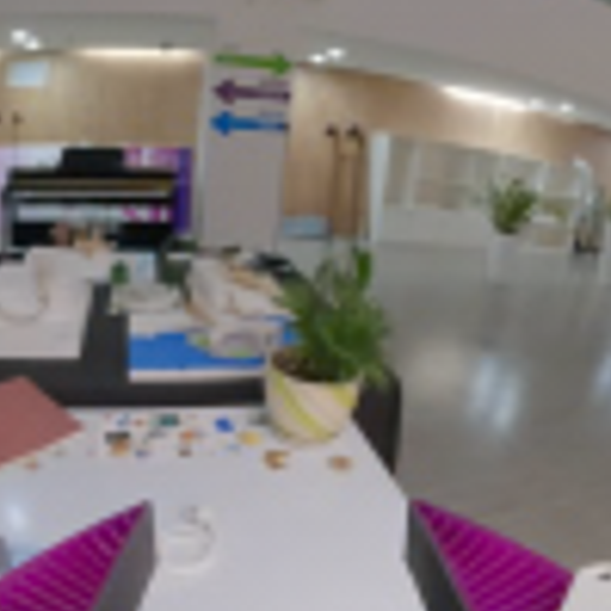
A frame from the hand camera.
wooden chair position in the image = Wooden chair not found
estimated 3D distance, the point at (x=101, y=101) to the potted green plant at (x=330, y=342) = 543cm
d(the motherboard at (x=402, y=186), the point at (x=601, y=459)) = No motherboard in view
white table position in the image = (x=262, y=607)
the point at (x=138, y=46) depth (from camera) = 465cm
